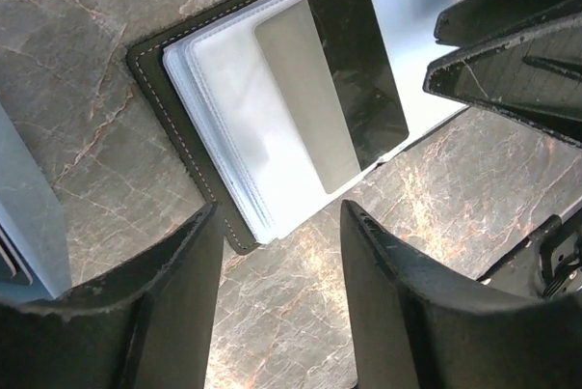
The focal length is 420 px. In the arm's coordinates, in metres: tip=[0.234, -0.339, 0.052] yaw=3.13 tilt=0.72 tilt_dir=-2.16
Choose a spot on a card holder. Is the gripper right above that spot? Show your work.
Card holder: at (244, 121)
Going straight down, the gripper lands at: (248, 182)
Offset right in the image ≈ -0.001 m
Offset up in the image ≈ 0.027 m
Image right, in the arm's axes = (cos(yaw), sin(yaw)) = (cos(3.13), sin(3.13)) = (-1.000, 0.012)
Image up, in the arm's axes = (-sin(yaw), cos(yaw)) = (-0.012, -1.000)
Move = offset right × image right + offset up × image up = -0.001 × (-1.000, 0.012) + 0.027 × (-0.012, -1.000) = (0.001, -0.027) m
Goal = tip + move = (0.234, -0.339) + (0.001, -0.027) = (0.235, -0.366) m
Distance to move = √(0.001² + (-0.027)²) = 0.027 m
Lined up (within 0.02 m)? 0.027 ≥ 0.02, so no
